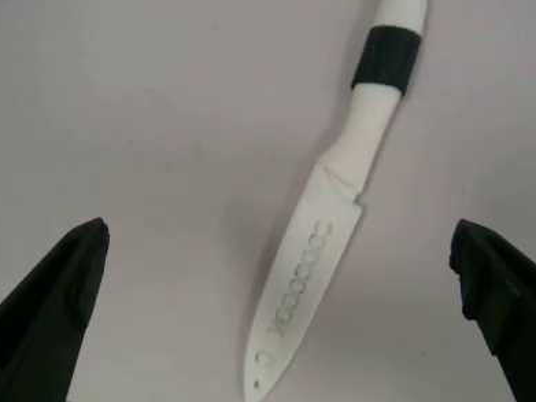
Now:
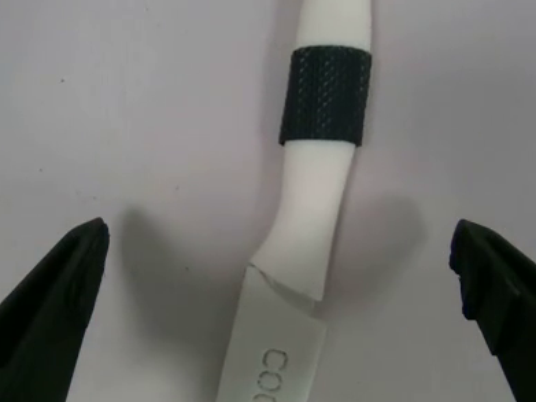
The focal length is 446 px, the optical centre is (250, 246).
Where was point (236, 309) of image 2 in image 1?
[303, 193]
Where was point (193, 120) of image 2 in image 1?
[297, 63]
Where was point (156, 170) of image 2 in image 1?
[266, 93]
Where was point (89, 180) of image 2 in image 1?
[221, 92]
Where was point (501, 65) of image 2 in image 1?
[510, 57]
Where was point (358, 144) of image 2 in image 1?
[403, 94]
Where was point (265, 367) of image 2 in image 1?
[316, 234]
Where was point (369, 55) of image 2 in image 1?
[420, 36]
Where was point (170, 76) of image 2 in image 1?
[287, 33]
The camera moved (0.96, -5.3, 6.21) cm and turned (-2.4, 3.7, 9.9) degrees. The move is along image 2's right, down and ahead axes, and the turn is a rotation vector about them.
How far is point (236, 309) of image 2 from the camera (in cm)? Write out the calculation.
In image 1: (303, 193)
Lens distortion: small
Without the rotation = (303, 193) rotated by (2.4, -3.7, -9.9) degrees = (263, 168)
Parallax in y = 168 - 309 = -141 px
Pixels from centre = 168 - 246 = -78 px
Depth = (focal length * move down - pixels from centre * move ahead) / parallax = (446 * (-5.3) - (-78) * 6.21) / (-141) = (-2363.8 - (-484.38)) / (-141) = -1879.42 / (-141) = 13.3 cm
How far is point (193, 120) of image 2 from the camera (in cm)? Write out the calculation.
In image 1: (297, 63)
Lens distortion: small
Without the rotation = (297, 63) rotated by (2.4, -3.7, -9.9) degrees = (235, 38)
Parallax in y = 38 - 120 = -82 px
Pixels from centre = 38 - 246 = -208 px
Depth = (focal length * move down - pixels from centre * move ahead) / parallax = (446 * (-5.3) - (-208) * 6.21) / (-82) = (-2363.8 - (-1291.68)) / (-82) = -1072.12 / (-82) = 13.1 cm
